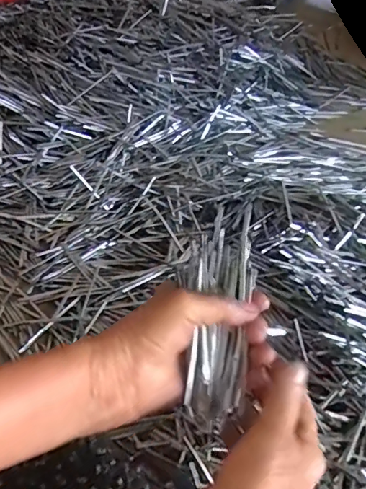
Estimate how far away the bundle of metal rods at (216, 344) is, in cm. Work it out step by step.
Opposite edges: (218, 211), (227, 420)
Physical size ≈ 15.6 cm
Size in the image = √((227 − 218)² + (420 − 211)²) = 209 px
Focal length ≈ 460 px
Depth = focal length × physical size ÷ size in the image = 460 × 15.6 ÷ 209 = 34.3 cm
